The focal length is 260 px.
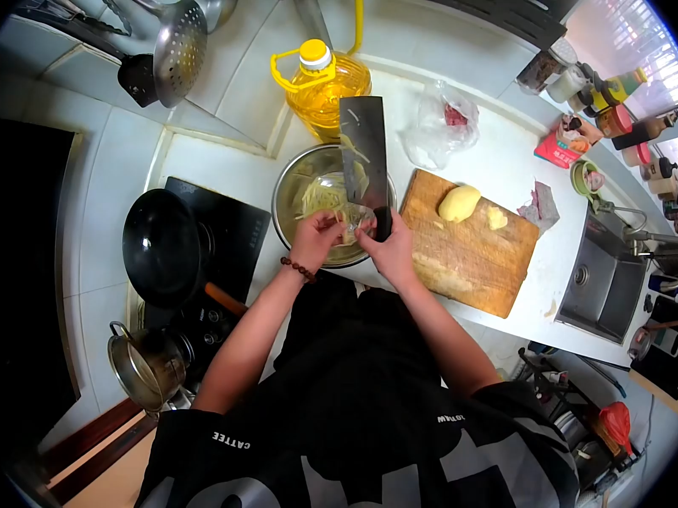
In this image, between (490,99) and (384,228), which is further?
(490,99)

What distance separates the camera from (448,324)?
0.395 meters

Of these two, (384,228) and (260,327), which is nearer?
(260,327)

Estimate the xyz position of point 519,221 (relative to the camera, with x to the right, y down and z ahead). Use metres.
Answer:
(0.484, -0.083, 0.572)

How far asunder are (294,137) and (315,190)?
177 mm

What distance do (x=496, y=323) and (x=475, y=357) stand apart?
319 millimetres

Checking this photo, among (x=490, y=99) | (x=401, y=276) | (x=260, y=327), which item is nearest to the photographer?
(x=260, y=327)

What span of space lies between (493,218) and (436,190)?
16.9cm

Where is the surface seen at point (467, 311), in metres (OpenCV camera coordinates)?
(0.344, 0.154, 0.623)

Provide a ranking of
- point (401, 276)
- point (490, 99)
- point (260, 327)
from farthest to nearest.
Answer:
point (490, 99), point (401, 276), point (260, 327)

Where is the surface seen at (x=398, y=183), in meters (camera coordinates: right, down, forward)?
(0.152, -0.178, 0.636)

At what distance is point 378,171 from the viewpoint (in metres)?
0.390

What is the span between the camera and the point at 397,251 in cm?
42.1

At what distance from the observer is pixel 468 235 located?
0.599 meters

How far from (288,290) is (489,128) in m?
0.657

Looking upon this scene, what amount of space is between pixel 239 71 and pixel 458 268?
662 mm

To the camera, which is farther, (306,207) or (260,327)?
(306,207)

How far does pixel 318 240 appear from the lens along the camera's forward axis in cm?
43.1

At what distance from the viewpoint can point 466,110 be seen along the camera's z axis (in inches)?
18.07

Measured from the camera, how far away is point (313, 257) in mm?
414

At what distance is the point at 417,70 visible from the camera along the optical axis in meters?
0.557

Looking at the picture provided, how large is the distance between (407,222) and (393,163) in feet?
0.520

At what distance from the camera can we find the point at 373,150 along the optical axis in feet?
1.235
